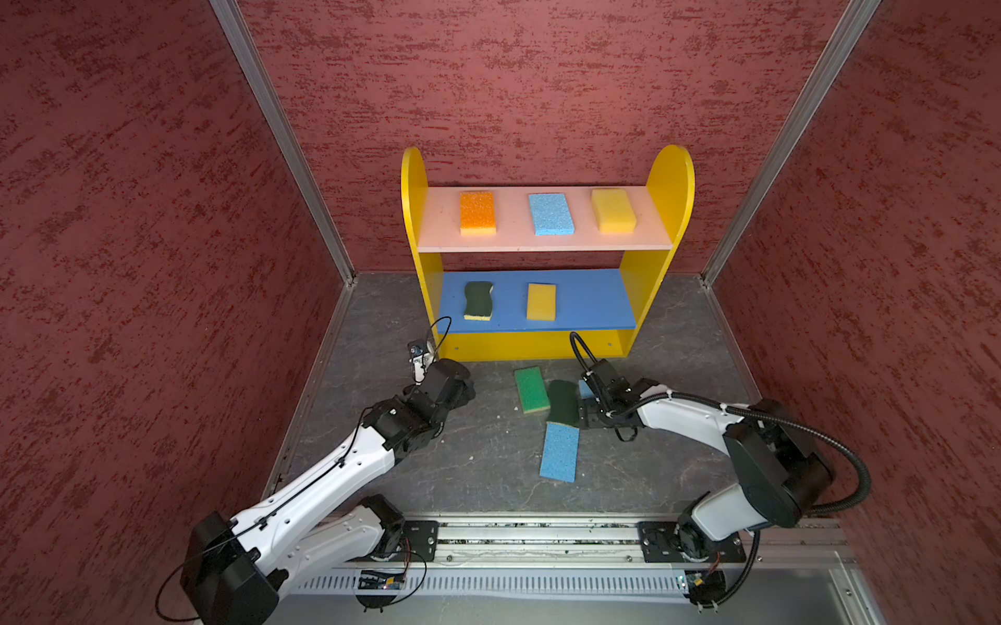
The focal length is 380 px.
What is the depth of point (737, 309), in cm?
111.9
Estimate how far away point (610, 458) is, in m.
0.871
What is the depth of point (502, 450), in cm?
88.2
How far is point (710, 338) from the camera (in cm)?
108.4
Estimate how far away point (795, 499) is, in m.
0.440
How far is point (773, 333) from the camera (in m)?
0.981
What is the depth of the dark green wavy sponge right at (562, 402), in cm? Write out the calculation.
Physical span ≈ 11.2 cm
Edge pixels: (562, 380), (562, 423)
Apparent span = 423 - 380 = 43 px
Distance from the camera = focal length * physical span / apparent span = 380 * 11.2 / 43 = 99.0 cm
